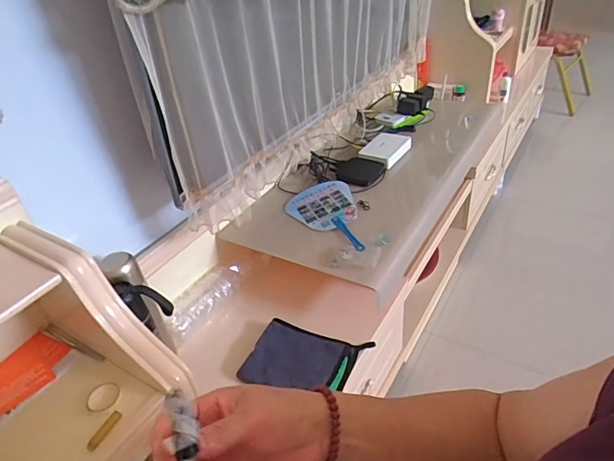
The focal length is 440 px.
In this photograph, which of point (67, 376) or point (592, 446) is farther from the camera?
point (67, 376)

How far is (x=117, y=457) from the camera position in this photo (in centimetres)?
51.1

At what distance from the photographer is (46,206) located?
708 millimetres

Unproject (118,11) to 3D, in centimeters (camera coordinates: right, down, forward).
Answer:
(-23.4, -27.2, 54.9)

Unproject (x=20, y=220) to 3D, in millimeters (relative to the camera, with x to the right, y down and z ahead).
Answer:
(-392, -13, 605)

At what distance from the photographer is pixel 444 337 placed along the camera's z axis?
1238 mm

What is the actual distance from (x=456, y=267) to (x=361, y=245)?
65.6 cm

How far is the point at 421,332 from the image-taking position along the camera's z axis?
1234 mm

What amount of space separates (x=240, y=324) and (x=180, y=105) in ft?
1.608

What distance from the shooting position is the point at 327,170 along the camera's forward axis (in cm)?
112.3

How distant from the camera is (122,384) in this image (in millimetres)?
588

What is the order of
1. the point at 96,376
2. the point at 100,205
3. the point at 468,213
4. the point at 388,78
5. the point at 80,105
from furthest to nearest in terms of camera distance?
the point at 468,213
the point at 388,78
the point at 100,205
the point at 80,105
the point at 96,376

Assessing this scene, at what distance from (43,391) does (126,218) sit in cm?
30.9

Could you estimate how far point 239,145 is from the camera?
2.586 ft

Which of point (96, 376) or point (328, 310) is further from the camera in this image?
point (328, 310)

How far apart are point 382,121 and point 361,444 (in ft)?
3.442

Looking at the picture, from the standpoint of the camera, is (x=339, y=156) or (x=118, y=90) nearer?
(x=118, y=90)

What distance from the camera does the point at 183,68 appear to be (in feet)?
2.089

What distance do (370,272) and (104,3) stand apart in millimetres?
578

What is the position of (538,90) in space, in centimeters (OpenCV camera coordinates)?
(92.5, -55.7, 176.6)

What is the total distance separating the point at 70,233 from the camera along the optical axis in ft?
2.440

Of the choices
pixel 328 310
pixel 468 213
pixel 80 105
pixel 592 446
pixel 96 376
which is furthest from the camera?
pixel 468 213

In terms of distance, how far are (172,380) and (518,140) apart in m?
1.526
